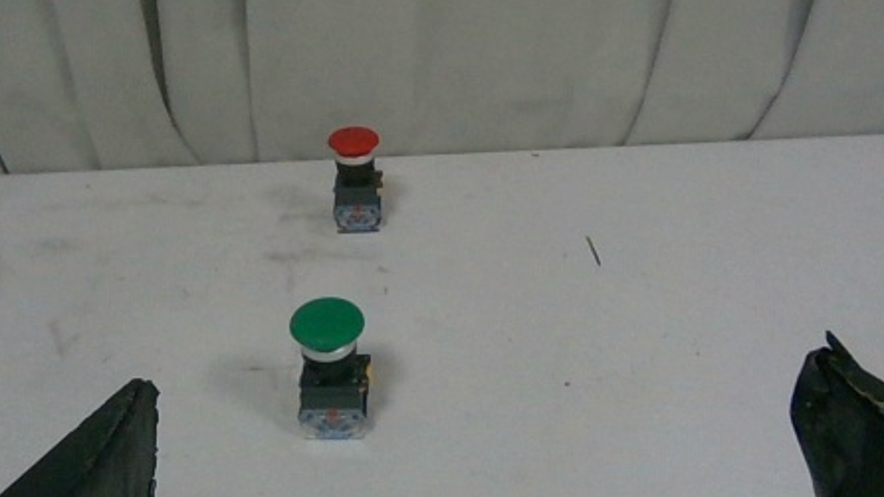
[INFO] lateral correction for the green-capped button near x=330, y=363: left
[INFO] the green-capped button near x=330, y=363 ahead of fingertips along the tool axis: 0.23 m
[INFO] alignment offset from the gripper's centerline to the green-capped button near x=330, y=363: 0.04 m to the left, then 0.20 m down
